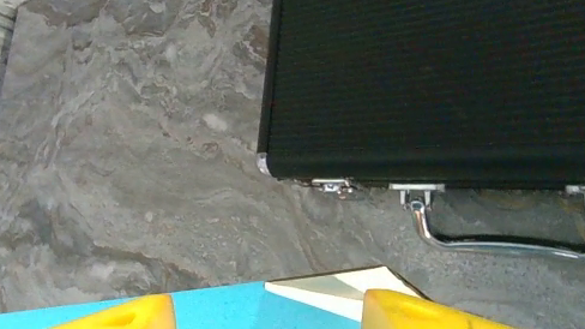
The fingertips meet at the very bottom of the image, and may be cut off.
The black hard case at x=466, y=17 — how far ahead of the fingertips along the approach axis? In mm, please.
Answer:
189mm
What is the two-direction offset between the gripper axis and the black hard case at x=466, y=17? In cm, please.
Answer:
right 11.1cm, up 2.2cm
